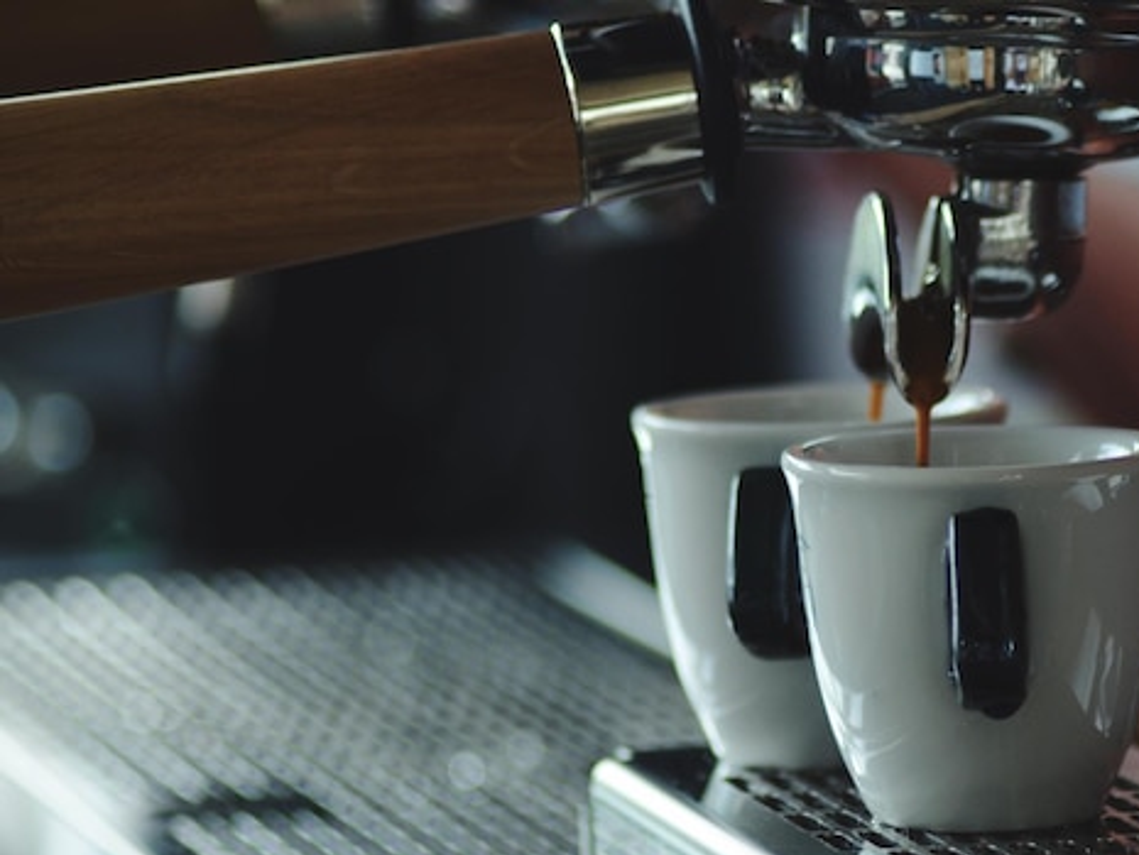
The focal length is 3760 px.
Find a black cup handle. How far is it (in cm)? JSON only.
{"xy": [988, 611], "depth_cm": 57.0}
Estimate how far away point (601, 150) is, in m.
0.595
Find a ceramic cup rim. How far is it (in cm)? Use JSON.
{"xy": [978, 454], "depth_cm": 61.9}
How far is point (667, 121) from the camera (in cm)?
60.2
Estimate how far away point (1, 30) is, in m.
0.628
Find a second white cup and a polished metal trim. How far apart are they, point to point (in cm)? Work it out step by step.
Second white cup: at (750, 554), depth ≈ 62.7 cm
Polished metal trim: at (633, 104), depth ≈ 59.7 cm
Gap across the image ≈ 7.4 cm
Depth gap = 62.7 - 59.7 = 3.0 cm
Straight-line distance = √(gap across the image² + depth gap²) = √(7.4² + 3.0²) = 8.0 cm
